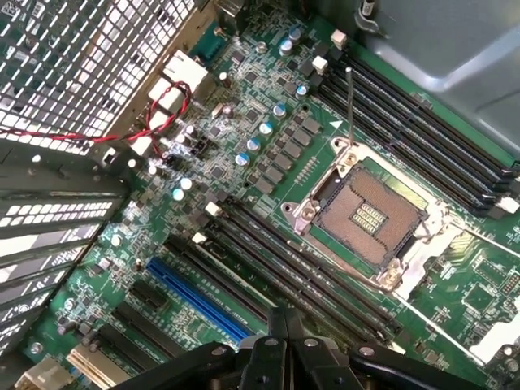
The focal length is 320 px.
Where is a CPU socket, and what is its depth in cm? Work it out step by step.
Location: (370, 214)
Opposite edges: (317, 183), (424, 265)
Size in the image = √((424 − 317)² + (265 − 183)²) = 135 px
Real size ≈ 8.6 cm
Distance from the camera = focal length × real size ÷ size in the image = 320 × 8.6 ÷ 135 = 20.4 cm
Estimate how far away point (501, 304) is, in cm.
21.2
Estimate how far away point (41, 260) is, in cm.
18.8
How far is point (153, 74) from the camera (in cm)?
19.3
